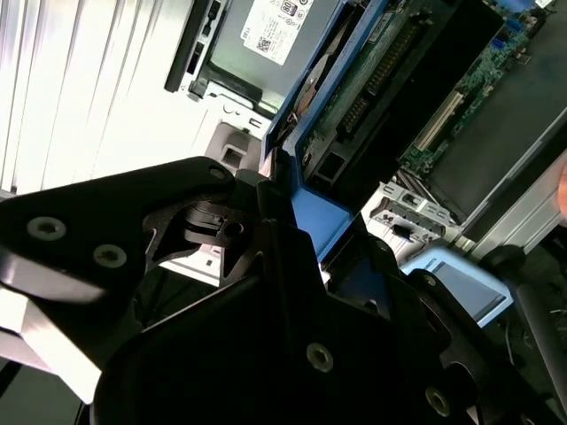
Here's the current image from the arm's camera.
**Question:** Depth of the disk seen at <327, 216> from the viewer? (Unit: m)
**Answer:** 0.133

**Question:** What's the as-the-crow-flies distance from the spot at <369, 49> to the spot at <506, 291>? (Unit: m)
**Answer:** 0.622

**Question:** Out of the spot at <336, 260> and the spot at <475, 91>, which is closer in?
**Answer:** spot at <336, 260>

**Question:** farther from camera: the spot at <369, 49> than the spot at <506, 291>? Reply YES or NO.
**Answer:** NO

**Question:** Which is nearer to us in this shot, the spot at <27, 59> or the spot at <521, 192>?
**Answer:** spot at <521, 192>

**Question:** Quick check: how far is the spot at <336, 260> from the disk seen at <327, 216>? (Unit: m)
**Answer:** 0.019

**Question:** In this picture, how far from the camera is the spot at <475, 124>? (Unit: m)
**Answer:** 0.457

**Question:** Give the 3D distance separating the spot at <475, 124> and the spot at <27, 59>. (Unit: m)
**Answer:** 0.582

